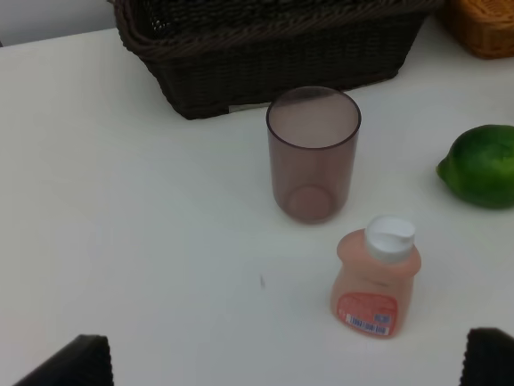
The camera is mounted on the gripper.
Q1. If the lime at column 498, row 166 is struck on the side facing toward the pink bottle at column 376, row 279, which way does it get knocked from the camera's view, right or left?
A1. right

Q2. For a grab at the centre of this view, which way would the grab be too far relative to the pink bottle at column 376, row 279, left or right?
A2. left

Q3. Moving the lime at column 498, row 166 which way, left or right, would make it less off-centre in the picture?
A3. left

